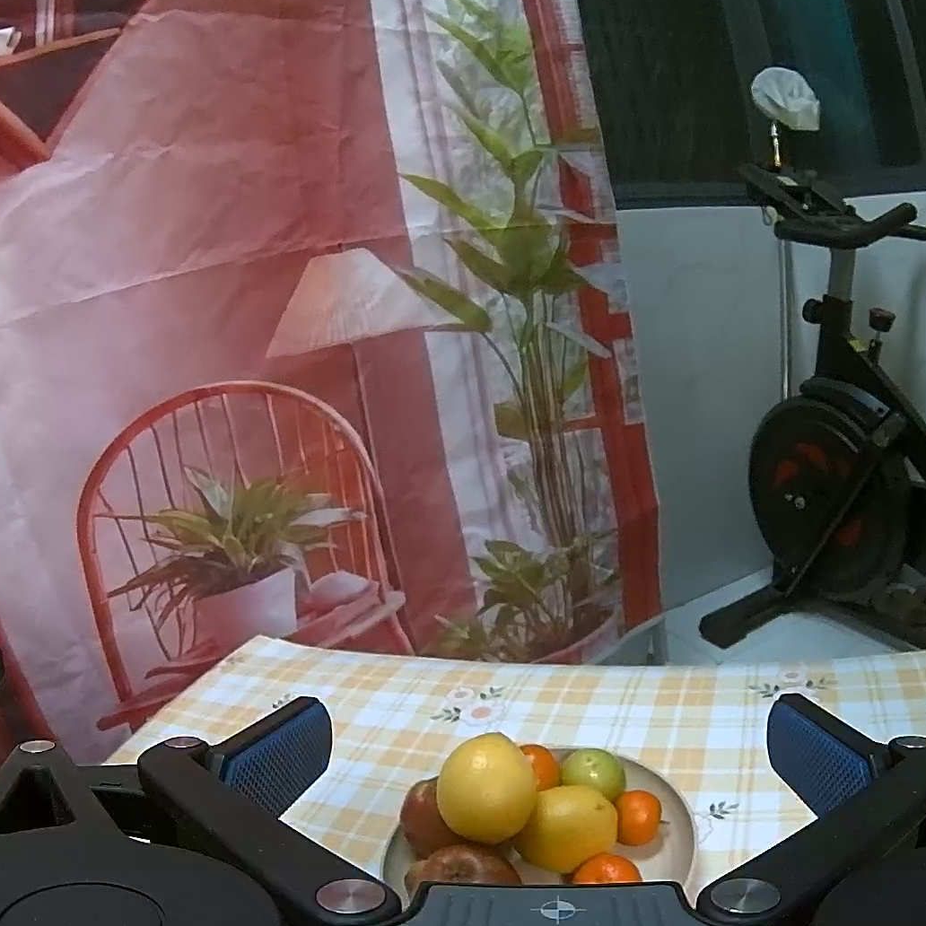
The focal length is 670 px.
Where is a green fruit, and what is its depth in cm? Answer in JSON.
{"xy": [588, 768], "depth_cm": 40.9}
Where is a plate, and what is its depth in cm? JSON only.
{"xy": [668, 857], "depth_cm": 37.4}
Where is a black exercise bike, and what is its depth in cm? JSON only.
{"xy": [857, 493], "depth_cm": 126.8}
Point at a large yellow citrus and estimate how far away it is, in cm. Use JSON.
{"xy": [483, 784], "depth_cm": 34.3}
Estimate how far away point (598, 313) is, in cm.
104.0
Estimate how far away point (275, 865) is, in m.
0.060
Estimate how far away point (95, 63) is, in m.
0.490
